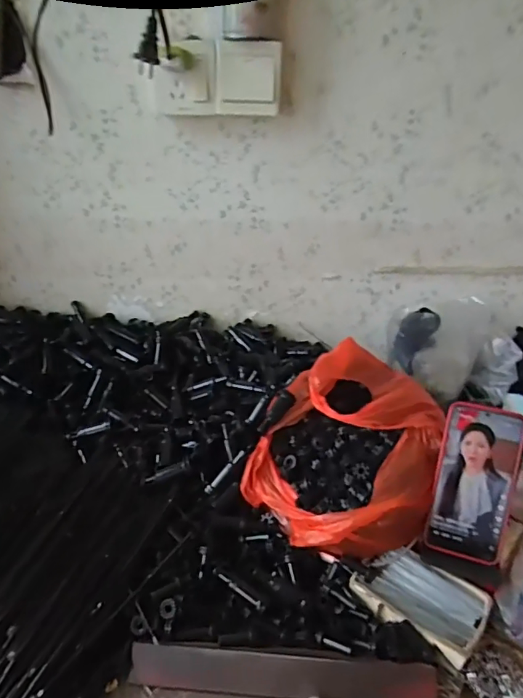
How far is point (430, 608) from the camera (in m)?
0.493
